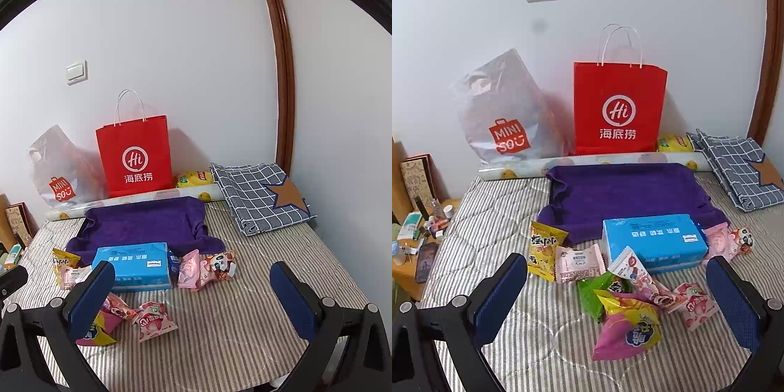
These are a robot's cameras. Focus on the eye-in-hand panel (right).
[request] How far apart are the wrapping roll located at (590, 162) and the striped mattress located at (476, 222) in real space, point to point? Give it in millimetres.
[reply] about 303mm
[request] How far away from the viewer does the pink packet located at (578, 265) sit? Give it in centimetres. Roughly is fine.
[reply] about 29cm
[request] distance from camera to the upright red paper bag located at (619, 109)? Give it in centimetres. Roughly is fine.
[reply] about 52cm
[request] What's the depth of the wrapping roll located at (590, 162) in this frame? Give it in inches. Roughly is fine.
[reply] about 21in
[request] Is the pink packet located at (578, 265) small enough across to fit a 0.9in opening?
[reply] no
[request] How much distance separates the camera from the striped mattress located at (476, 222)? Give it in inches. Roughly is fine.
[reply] about 15in
